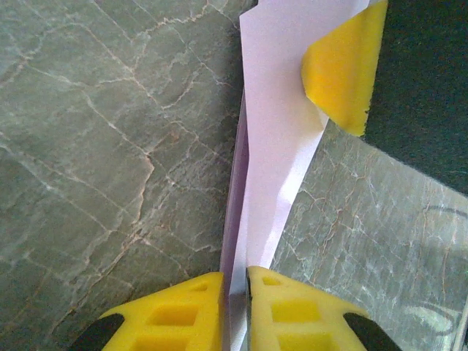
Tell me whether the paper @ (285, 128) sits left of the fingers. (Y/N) N.
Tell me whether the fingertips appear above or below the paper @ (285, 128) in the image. In the image, the fingertips are below the paper @ (285, 128).
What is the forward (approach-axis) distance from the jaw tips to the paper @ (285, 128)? Close to 4.4 centimetres.
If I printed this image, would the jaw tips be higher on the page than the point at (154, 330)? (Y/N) Y.
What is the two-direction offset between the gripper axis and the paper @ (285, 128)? The gripper should go 2.0 centimetres right and 3.9 centimetres up.
